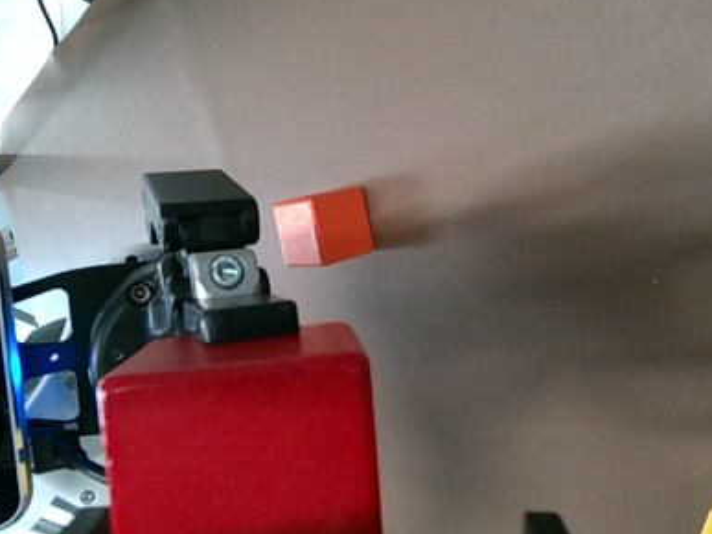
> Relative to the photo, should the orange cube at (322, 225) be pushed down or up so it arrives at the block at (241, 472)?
down
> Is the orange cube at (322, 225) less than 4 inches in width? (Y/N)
Y
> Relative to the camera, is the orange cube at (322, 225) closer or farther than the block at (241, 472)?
farther
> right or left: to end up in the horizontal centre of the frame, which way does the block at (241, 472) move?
right
